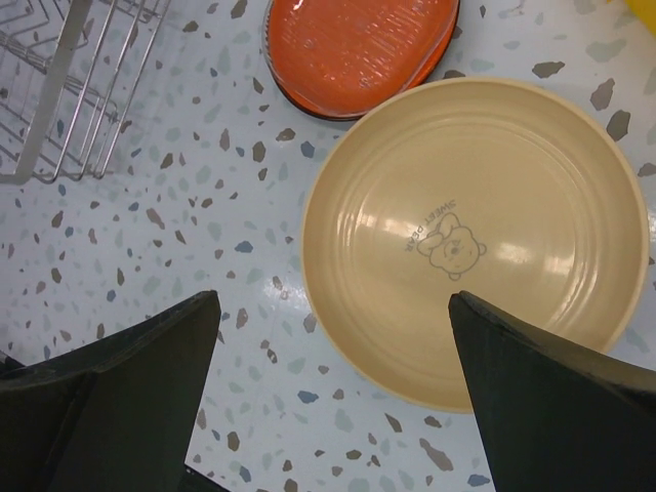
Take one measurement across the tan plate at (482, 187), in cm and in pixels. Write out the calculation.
Real size ≈ 19.7 cm
Opposite edges: (313, 307), (628, 166)
Size in pixels = √((628 − 313)² + (307 − 166)²) = 345 px
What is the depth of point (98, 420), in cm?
7.6
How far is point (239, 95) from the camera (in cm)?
37.4
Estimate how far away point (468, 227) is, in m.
0.26
